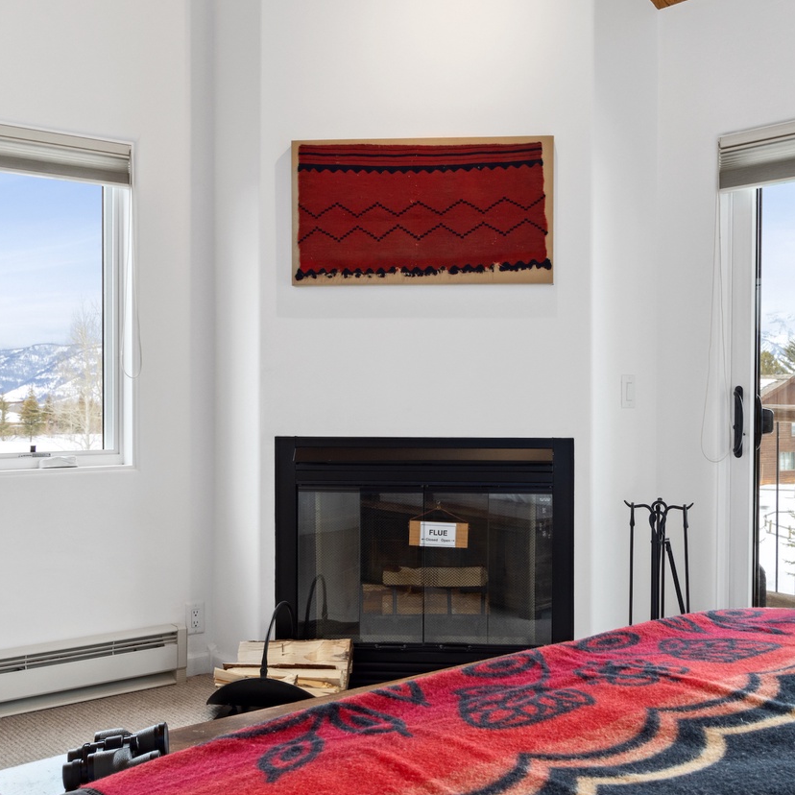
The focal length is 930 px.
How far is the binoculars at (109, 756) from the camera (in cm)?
134.4
